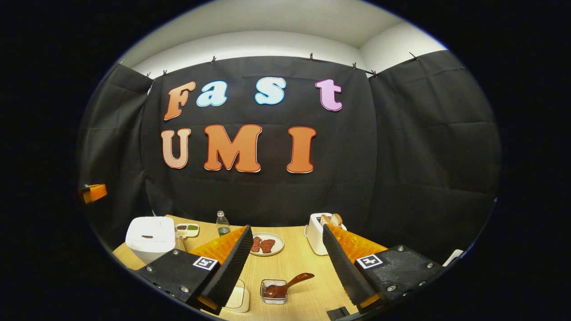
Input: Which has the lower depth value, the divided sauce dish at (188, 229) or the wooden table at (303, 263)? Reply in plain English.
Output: Between the divided sauce dish at (188, 229) and the wooden table at (303, 263), the one closer to the camera is the wooden table.
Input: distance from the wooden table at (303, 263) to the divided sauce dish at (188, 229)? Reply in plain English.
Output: distance from the wooden table at (303, 263) to the divided sauce dish at (188, 229) is roughly 69.1 centimeters
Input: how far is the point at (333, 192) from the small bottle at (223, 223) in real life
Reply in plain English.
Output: The small bottle at (223, 223) and the point at (333, 192) sit about 70.0 centimeters from each other.
